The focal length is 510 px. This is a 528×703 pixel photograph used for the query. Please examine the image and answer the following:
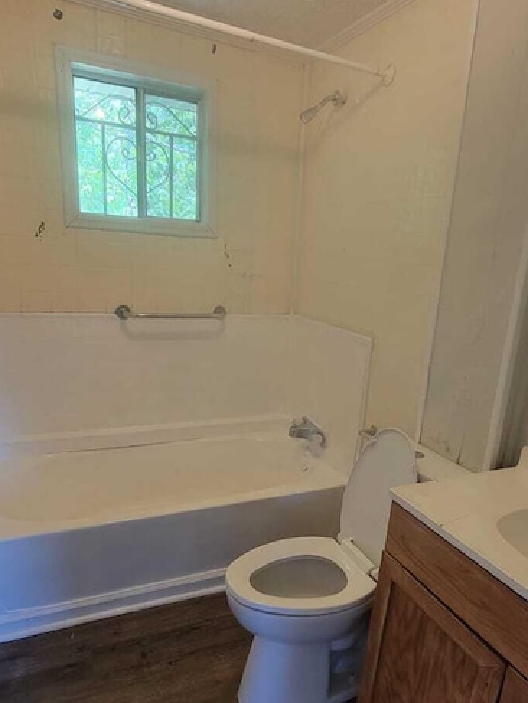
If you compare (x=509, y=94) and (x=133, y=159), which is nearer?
(x=509, y=94)

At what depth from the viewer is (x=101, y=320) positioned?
8.62 feet

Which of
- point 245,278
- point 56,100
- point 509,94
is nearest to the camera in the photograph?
point 509,94

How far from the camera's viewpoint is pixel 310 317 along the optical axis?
2780 millimetres

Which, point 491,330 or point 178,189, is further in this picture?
point 178,189

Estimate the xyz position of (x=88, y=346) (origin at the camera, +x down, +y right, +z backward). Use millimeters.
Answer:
(-8, -866, -2628)

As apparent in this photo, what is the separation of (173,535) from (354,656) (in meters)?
0.84

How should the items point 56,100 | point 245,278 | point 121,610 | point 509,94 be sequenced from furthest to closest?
point 245,278, point 56,100, point 121,610, point 509,94

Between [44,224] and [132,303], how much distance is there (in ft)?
1.70

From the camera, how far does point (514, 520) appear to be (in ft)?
3.93

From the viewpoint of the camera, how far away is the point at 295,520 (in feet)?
7.28

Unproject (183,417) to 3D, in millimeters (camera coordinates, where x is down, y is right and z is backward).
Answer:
(385, -439, -2875)

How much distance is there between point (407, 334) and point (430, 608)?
1.12m

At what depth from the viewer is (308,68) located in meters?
2.77

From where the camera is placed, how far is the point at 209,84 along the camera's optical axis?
2641mm

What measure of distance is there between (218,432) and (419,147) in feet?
5.84

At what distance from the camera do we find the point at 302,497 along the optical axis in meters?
2.21

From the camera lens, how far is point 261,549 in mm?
1697

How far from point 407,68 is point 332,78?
1.98 feet

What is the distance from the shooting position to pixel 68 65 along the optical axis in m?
2.42

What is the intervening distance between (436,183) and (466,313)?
571 mm

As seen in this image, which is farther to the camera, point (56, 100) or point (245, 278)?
point (245, 278)

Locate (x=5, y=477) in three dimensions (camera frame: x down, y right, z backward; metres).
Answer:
(0.59, -1.17, -2.37)
